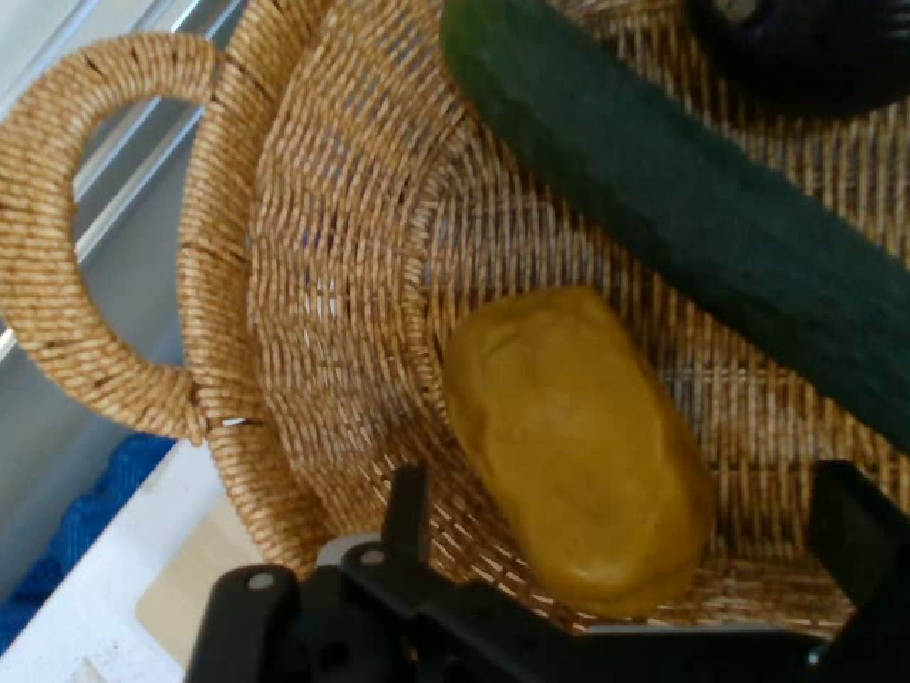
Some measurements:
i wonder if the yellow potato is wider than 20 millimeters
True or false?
True.

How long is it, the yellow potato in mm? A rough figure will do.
About 90 millimeters.

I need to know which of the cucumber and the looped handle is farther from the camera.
The cucumber.

